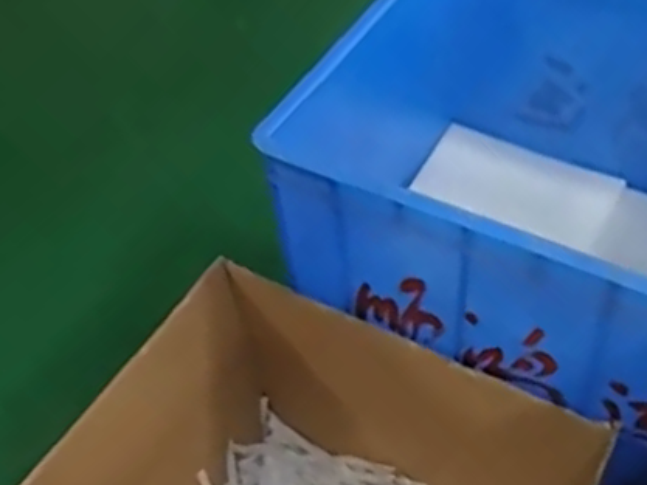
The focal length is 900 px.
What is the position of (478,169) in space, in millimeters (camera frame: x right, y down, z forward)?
(300, -140, 1719)

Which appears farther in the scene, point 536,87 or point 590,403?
point 536,87

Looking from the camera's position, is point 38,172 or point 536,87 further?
point 38,172

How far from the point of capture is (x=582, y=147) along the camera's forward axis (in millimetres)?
1074

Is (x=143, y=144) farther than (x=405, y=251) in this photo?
Yes

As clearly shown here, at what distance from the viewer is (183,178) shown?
1750 millimetres

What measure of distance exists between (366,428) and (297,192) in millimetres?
370

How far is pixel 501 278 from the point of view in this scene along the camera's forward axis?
725mm

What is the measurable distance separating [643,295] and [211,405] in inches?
20.39

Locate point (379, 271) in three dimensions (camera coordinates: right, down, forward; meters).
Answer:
(0.052, 0.028, 0.827)

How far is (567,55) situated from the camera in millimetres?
982

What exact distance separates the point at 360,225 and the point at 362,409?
316 millimetres

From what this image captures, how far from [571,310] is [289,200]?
26.2 cm

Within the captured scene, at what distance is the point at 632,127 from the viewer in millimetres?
1029

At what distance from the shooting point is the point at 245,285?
0.922 meters

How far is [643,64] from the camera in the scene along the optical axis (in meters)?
0.966

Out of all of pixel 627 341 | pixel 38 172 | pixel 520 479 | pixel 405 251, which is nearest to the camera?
pixel 627 341

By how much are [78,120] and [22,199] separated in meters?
0.170

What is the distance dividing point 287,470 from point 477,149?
848mm

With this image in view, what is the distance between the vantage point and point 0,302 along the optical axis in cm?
165.0

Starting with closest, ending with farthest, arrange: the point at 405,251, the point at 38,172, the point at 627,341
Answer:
the point at 627,341 → the point at 405,251 → the point at 38,172

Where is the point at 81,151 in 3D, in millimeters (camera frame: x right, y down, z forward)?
(-430, -162, 1662)

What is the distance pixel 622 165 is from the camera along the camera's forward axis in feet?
3.506
